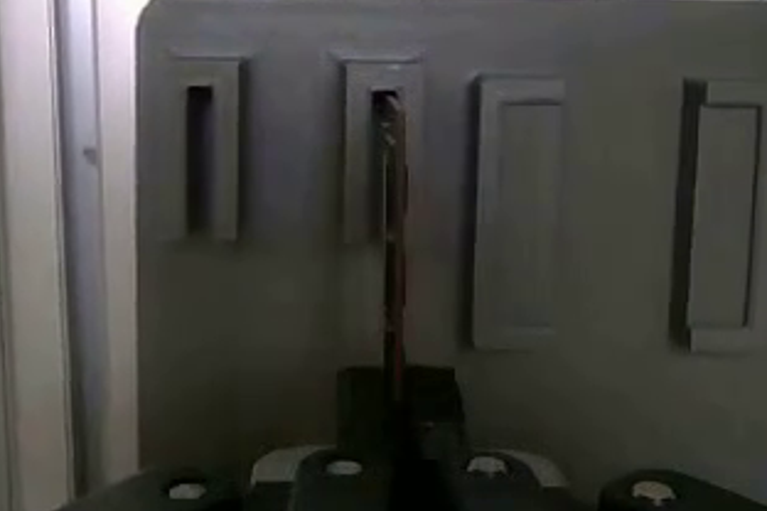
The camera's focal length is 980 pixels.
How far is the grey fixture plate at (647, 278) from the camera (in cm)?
22.1
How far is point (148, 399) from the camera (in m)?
0.215
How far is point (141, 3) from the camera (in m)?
0.214
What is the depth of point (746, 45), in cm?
20.8
